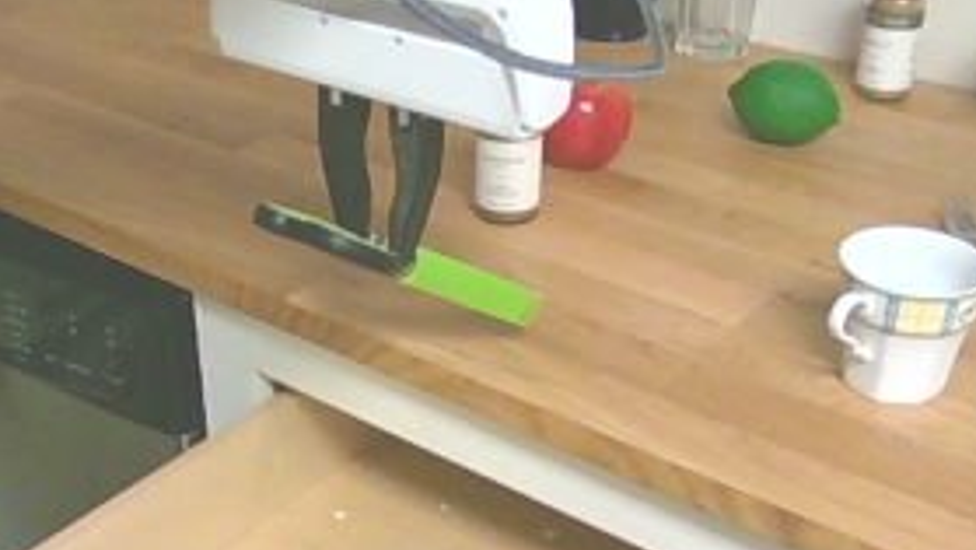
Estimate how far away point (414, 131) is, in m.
0.68
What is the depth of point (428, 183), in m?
0.71
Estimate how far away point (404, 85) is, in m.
0.66
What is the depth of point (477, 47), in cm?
62.5
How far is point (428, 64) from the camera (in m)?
0.65
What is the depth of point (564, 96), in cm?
63.9
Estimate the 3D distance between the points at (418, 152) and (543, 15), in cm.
10.5
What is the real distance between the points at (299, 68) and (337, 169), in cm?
5.8
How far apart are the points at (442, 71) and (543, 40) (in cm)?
5.5
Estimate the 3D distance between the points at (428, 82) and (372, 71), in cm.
3.3
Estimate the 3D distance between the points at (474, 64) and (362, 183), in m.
0.12
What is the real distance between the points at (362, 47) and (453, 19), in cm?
5.6
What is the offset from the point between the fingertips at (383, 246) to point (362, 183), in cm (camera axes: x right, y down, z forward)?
-1.1, -3.2, -1.8
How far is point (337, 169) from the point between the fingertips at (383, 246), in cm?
5.1
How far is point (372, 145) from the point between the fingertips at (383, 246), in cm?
5.7
